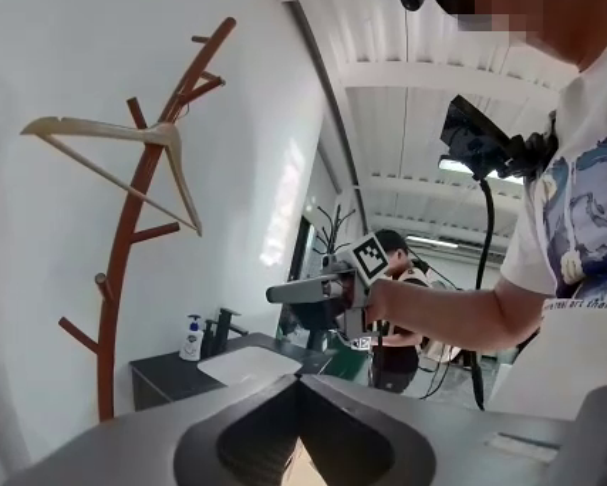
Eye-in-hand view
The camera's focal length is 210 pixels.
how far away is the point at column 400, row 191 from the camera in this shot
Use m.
Its depth is about 3.11 metres.
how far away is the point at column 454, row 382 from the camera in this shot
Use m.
Its depth is about 2.47 metres.
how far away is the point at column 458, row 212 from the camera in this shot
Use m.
Its depth is about 3.30 metres.
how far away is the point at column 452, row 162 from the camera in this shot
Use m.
Its depth is about 1.82 metres.
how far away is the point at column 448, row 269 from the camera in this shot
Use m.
Its depth is about 4.04 metres.
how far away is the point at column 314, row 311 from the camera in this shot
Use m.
Its depth is about 0.32 metres.
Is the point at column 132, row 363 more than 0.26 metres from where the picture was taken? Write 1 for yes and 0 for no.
1
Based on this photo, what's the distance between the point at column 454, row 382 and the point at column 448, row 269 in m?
approx 2.34 metres
